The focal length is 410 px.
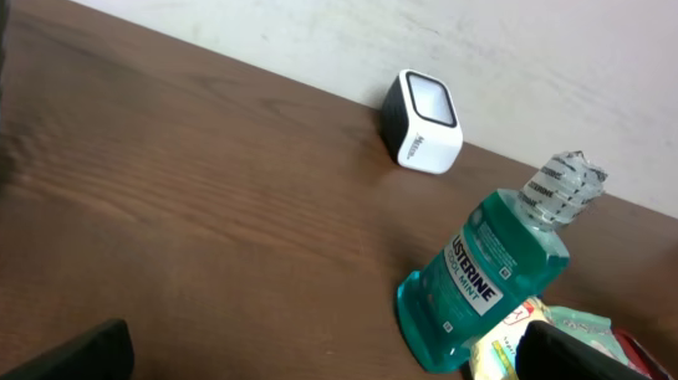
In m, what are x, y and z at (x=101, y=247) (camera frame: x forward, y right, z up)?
(0.262, -0.159, -0.039)

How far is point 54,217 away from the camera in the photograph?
0.264m

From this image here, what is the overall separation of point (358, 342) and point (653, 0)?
648 mm

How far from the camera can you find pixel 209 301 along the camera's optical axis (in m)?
0.267

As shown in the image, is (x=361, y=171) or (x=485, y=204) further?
(x=361, y=171)

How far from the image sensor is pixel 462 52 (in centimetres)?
60.7

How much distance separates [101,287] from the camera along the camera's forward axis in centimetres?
24.2

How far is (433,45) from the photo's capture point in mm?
594

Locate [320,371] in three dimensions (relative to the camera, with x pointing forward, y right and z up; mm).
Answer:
(263, -12, -121)

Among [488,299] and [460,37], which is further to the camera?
[460,37]

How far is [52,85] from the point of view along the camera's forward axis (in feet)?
1.196

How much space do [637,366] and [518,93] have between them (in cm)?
42.5

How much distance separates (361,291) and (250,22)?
0.399 meters

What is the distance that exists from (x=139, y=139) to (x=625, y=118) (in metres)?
0.765

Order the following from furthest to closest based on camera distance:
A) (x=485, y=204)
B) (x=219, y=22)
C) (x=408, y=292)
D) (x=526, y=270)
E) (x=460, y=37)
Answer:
(x=460, y=37) > (x=219, y=22) > (x=408, y=292) > (x=485, y=204) > (x=526, y=270)

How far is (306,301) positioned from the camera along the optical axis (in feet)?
0.990

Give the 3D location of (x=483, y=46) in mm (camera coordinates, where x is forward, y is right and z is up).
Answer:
(605, 211, 210)

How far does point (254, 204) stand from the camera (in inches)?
14.16

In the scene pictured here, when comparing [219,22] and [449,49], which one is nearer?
[219,22]

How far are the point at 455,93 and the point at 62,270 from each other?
57.5 cm

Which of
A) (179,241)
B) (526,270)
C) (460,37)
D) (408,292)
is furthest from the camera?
(460,37)

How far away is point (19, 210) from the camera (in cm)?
25.7

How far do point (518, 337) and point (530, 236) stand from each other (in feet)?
0.402
